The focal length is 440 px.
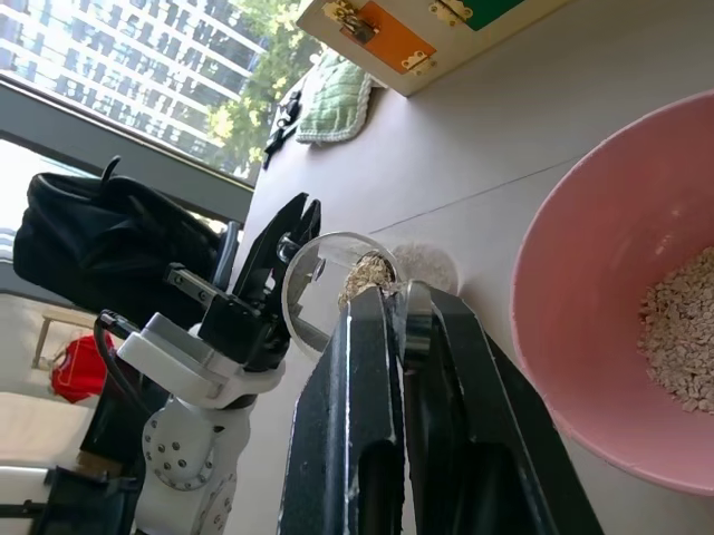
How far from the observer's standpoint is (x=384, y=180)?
439mm

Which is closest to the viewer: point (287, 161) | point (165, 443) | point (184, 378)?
point (184, 378)

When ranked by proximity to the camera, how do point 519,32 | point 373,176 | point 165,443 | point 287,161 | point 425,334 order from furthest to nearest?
1. point 287,161
2. point 373,176
3. point 519,32
4. point 165,443
5. point 425,334

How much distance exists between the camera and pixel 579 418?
0.157 metres

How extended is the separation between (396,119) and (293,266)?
289mm

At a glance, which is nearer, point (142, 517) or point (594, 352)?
point (594, 352)

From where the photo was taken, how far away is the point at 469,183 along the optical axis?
12.84 inches

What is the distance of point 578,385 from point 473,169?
0.197 m

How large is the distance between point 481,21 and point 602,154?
0.202 meters

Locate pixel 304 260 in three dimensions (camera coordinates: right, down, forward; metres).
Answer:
(-0.023, -0.005, 0.220)

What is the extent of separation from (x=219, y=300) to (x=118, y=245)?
69.2 centimetres

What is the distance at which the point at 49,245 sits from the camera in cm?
81.9

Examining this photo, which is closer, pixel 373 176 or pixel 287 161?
pixel 373 176

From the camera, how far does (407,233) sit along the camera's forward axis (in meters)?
0.373

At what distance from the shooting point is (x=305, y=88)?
0.691 metres

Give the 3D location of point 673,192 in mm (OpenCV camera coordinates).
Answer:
(125, -31, 170)

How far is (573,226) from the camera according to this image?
186mm

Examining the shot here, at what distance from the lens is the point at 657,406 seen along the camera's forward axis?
16.4 cm

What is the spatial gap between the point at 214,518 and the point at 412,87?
15.46 inches

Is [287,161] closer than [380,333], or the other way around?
[380,333]

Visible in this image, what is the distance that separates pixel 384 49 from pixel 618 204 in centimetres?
27.2

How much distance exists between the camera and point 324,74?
58.6 cm

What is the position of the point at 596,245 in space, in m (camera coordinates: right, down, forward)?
(0.104, -0.011, 0.187)
